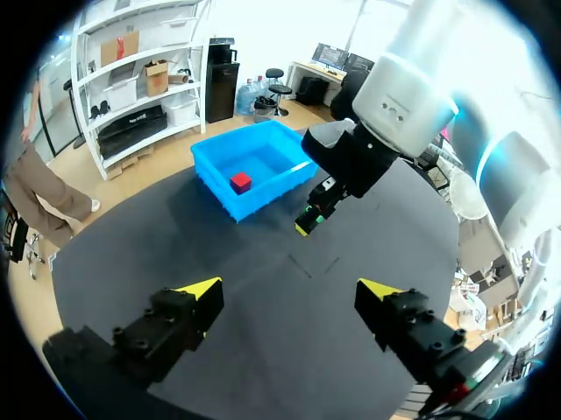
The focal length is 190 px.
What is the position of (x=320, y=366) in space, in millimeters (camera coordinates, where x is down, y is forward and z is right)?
(223, 198, 46)

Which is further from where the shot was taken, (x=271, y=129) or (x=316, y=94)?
(x=316, y=94)

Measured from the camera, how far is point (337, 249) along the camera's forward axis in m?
0.325

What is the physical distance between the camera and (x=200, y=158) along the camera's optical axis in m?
0.282

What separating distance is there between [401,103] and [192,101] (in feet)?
5.849

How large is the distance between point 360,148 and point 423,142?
6.9cm

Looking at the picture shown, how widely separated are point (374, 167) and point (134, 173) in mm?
1707

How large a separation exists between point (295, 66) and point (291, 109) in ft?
2.318

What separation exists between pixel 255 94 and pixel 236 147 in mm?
1876

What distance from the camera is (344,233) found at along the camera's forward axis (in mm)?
352

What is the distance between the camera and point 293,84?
2.288 m

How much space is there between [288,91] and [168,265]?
2.256 metres

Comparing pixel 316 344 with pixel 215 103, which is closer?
pixel 316 344

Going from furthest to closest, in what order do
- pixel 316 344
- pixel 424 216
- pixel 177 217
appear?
pixel 424 216
pixel 177 217
pixel 316 344

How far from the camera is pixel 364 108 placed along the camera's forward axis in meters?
0.141

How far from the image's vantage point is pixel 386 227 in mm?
391

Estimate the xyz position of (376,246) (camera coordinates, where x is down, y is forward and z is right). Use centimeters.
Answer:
(6.8, 35.1, 18.3)

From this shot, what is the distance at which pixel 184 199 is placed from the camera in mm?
312

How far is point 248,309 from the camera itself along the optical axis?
230mm

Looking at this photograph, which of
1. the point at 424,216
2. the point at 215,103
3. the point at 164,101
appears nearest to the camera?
the point at 424,216

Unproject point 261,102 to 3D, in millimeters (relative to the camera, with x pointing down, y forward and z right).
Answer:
(-1202, 1718, -294)

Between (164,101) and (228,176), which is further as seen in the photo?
(164,101)

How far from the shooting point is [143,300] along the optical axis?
189 millimetres
